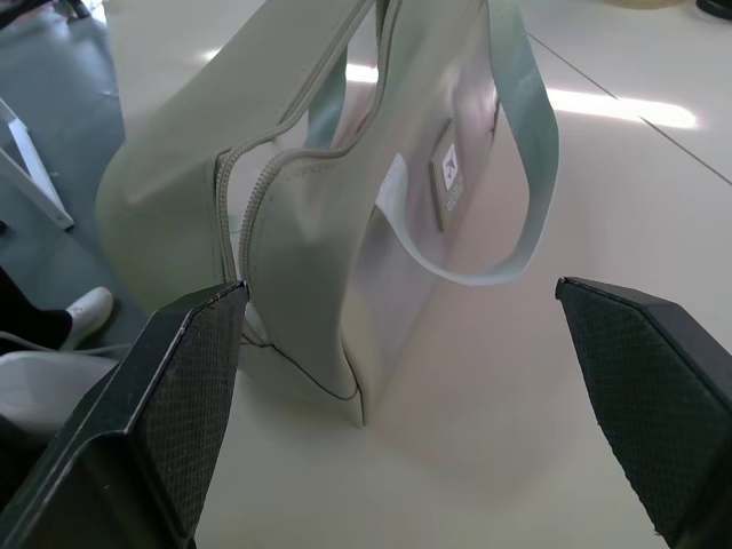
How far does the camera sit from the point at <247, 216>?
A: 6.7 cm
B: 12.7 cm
B
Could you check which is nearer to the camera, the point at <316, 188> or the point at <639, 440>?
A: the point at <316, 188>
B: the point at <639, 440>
B
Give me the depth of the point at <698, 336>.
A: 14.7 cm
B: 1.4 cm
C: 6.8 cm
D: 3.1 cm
C
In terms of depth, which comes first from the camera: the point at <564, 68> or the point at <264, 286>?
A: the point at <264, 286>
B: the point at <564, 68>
A
